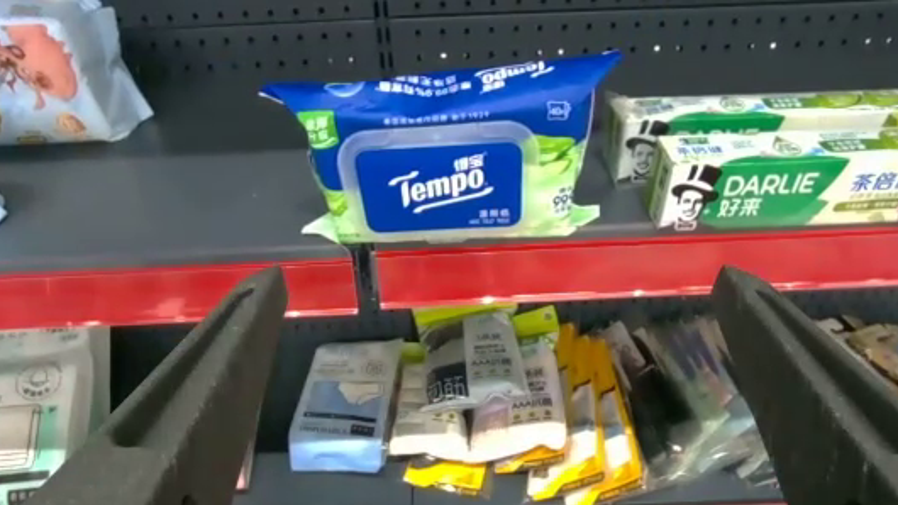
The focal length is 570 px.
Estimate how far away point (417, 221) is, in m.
0.348
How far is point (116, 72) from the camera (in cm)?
49.0
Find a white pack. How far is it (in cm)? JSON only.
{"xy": [7, 422], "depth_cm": 70.8}
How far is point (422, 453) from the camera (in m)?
0.689
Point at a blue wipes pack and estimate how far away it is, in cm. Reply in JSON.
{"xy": [448, 153], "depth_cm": 31.8}
